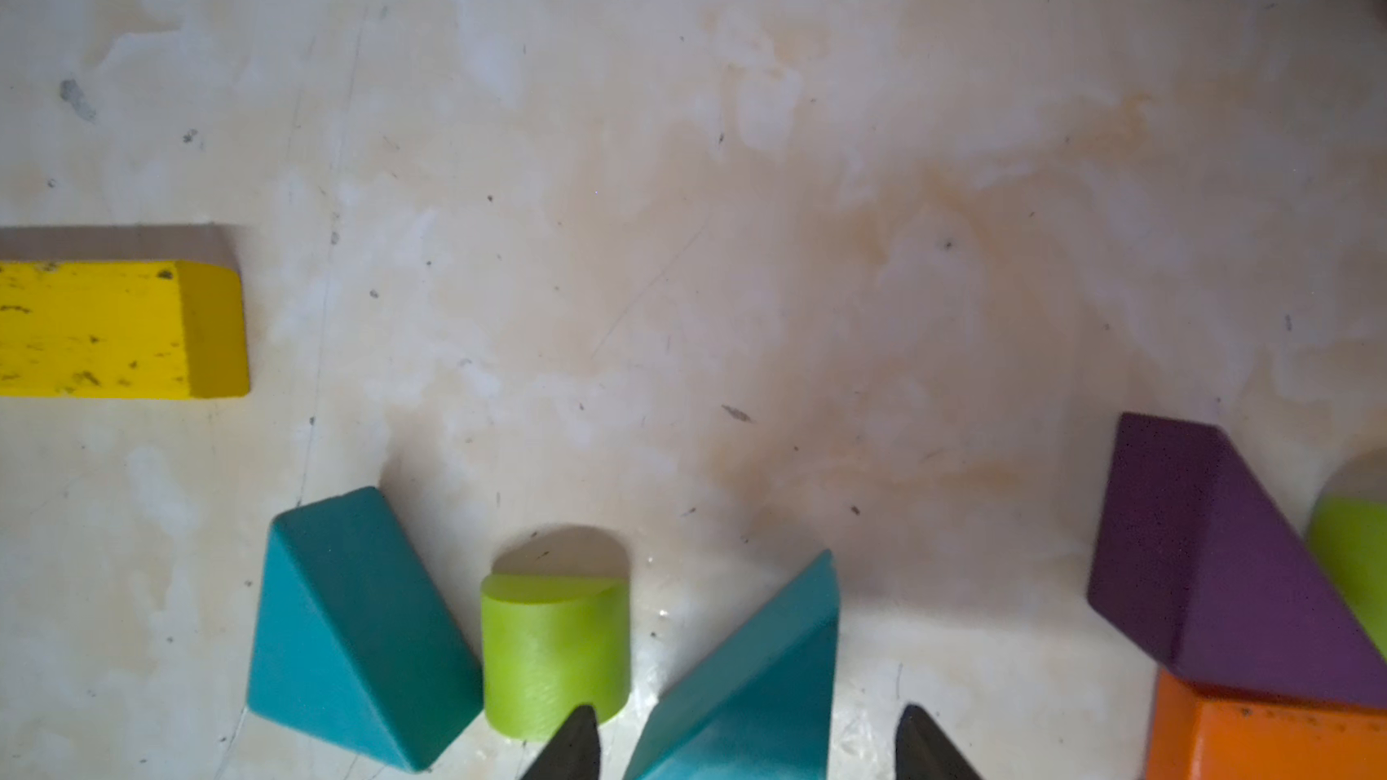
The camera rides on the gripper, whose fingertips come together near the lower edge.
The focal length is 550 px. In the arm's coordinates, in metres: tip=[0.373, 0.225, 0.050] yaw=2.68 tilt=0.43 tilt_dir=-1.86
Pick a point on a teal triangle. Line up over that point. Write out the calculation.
Teal triangle: at (755, 737)
Where the gripper would land: (745, 714)
Gap right in the image ≈ 0.002 m
Gap up in the image ≈ -0.004 m
Image right, in the arm's axes = (cos(yaw), sin(yaw)) = (cos(2.68), sin(2.68)) = (-0.895, 0.445)
Image up, in the arm's axes = (-sin(yaw), cos(yaw)) = (-0.445, -0.895)
Move = gap right × image right + gap up × image up = 0.002 × (-0.895, 0.445) + (-0.004) × (-0.445, -0.895) = (0.000, 0.004) m
Goal = tip + move = (0.373, 0.225) + (0.000, 0.004) = (0.373, 0.229) m
Length of the move = √(0.000² + 0.004²) = 0.004 m
Lined up to begin with (within 0.02 m)? 0.004 < 0.02, so yes
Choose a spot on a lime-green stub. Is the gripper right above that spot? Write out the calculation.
Lime-green stub: at (554, 653)
Where the gripper would land: (745, 714)
Gap right in the image ≈ -0.044 m
Gap up in the image ≈ 0.004 m
Image right, in the arm's axes = (cos(yaw), sin(yaw)) = (cos(2.68), sin(2.68)) = (-0.895, 0.445)
Image up, in the arm's axes = (-sin(yaw), cos(yaw)) = (-0.445, -0.895)
Move = gap right × image right + gap up × image up = -0.044 × (-0.895, 0.445) + 0.004 × (-0.445, -0.895) = (0.038, -0.023) m
Goal = tip + move = (0.373, 0.225) + (0.038, -0.023) = (0.411, 0.202) m
Length of the move = √(0.038² + (-0.023)²) = 0.044 m
Lined up (within 0.02 m)? 0.044 ≥ 0.02, so no
